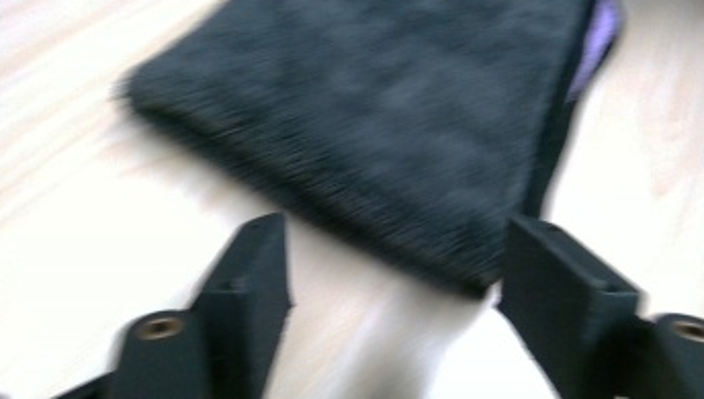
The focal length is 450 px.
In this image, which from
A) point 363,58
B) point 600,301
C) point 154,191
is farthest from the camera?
point 363,58

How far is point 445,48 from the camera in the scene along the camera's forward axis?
0.202 meters

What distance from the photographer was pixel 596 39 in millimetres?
229

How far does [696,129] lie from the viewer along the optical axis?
0.711 feet

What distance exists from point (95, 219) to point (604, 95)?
233mm

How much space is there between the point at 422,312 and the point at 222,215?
77 millimetres

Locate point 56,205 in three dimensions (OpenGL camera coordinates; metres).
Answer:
(-0.101, -0.002, -0.152)

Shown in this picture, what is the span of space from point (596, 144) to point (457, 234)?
0.101 m

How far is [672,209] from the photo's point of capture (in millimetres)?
186

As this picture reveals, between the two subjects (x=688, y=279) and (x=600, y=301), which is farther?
(x=688, y=279)

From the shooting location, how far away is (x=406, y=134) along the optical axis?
16.9 centimetres

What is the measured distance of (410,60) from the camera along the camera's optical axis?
0.637ft

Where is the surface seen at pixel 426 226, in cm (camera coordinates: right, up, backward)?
(2.5, -0.9, -14.9)

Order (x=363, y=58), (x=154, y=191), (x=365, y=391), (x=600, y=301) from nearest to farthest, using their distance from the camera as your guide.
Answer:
(x=600, y=301) → (x=365, y=391) → (x=154, y=191) → (x=363, y=58)

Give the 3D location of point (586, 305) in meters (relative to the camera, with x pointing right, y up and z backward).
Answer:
(0.038, -0.017, -0.071)

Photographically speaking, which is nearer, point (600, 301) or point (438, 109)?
point (600, 301)

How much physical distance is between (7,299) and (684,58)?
1.092 ft

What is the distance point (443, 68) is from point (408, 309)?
10.7 centimetres

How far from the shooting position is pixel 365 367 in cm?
13.5

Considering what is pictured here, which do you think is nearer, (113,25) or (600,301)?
(600,301)

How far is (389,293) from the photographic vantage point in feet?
0.490

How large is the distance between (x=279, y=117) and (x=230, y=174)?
29 millimetres

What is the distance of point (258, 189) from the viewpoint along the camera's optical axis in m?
0.166
